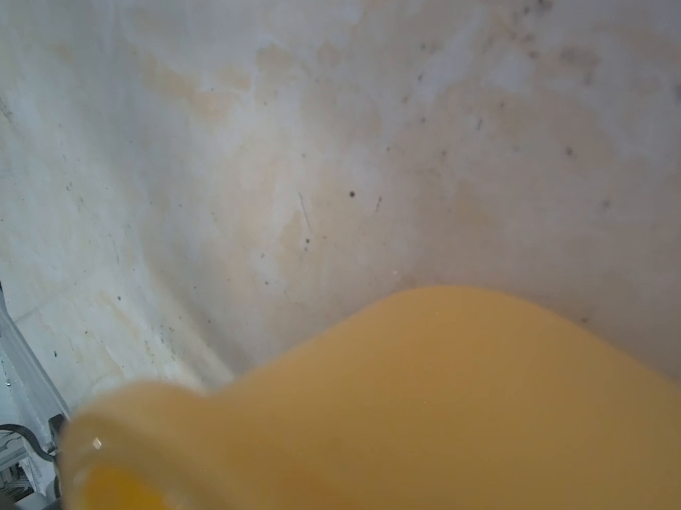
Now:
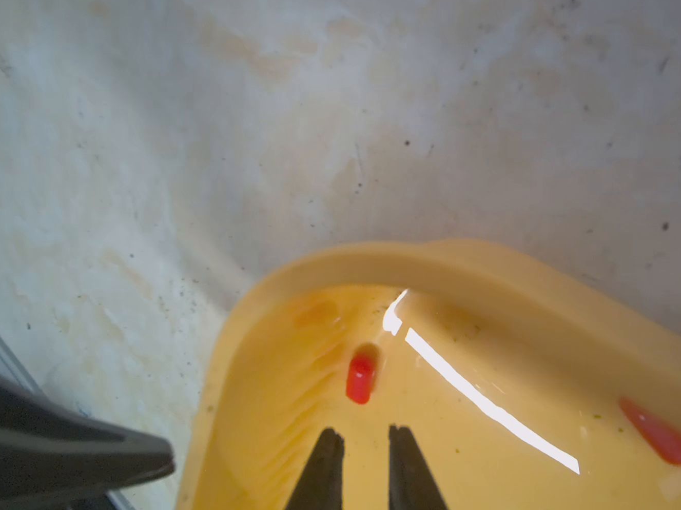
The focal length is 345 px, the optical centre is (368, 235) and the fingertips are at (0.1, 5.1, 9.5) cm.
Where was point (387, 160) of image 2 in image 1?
[332, 213]
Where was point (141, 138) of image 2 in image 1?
[112, 181]
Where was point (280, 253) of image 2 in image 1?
[241, 309]
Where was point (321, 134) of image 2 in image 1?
[264, 181]
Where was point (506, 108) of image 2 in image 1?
[463, 153]
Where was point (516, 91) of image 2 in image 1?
[474, 130]
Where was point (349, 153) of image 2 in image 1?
[294, 204]
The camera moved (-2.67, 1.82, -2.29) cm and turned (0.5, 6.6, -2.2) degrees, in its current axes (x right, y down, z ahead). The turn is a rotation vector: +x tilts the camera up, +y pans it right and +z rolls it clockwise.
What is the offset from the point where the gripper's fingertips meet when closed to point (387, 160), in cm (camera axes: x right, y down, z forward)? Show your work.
Same point in image 1: (332, 213)
Lens distortion: small
Corrected for the turn = (332, 213) rotated by (-0.5, -6.6, 2.2) degrees = (292, 213)
Parallax in x = 292 - 387 = -95 px
Pixels from centre = 292 - 368 = -76 px
Depth = (focal length * move right - pixels from centre * move ahead) / parallax = (345 * (-2.67) - (-76) * (-2.29)) / (-95) = (-921.15 - 174.04) / (-95) = -1095.19 / (-95) = 11.5 cm
Right of the camera = (x - centre x) * depth / focal length = (387 - 368) * 11.5 / 345 = 0.6 cm
Down from the camera = (y - centre y) * depth / focal length = (160 - 235) * 11.5 / 345 = -2.5 cm
Offset = (right, down, depth) - fingertips = (0.6, -2.5, 11.5) - (0.1, 5.1, 9.5) = (0.5, -7.6, 2.0) cm
Between the fingers? no
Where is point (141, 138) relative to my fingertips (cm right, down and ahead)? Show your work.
Same point in image 1: (112, 181)
Lens distortion: small
Corrected for the turn = (112, 181) rotated by (-0.5, -6.6, 2.2) degrees = (47, 167)
Parallax in x = 47 - 141 = -94 px
Pixels from centre = 47 - 368 = -321 px
Depth = (focal length * move right - pixels from centre * move ahead) / parallax = (345 * (-2.67) - (-321) * (-2.29)) / (-94) = (-921.15 - 735.09) / (-94) = -1656.24 / (-94) = 17.6 cm
Right of the camera ~ -11.5 cm
Down from the camera ~ -4.7 cm
Offset = (right, down, depth) - fingertips = (-11.5, -4.7, 17.6) - (0.1, 5.1, 9.5) = (-11.6, -9.8, 8.1) cm
Between the fingers? no
